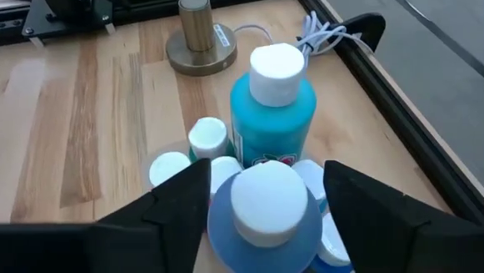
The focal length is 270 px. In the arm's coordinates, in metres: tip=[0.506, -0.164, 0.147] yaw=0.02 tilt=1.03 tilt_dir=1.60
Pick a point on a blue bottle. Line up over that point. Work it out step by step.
Blue bottle: pixel (263, 218)
Spot straight below the gripper: (270, 170)
Gap right in the picture: about -0.004 m
Gap up in the picture: about -0.022 m
Picture right, in the arm's axes = (cos(yaw), sin(yaw)) = (cos(0.02), sin(0.02)) = (1.000, 0.020)
Picture up, in the arm's axes = (-sin(yaw), cos(yaw)) = (-0.020, 1.000)
Move = gap right * picture right + gap up * picture up = -0.004 * (1.000, 0.020) + (-0.022) * (-0.020, 1.000) = (-0.004, -0.022) m
Goal = tip + move = (0.506, -0.164) + (-0.004, -0.022) = (0.502, -0.186) m
Distance to move = sqrt((-0.004)^2 + (-0.022)^2) = 0.022 m
Lined up before the move (within 0.02 m)? 0.022 >= 0.02, so no
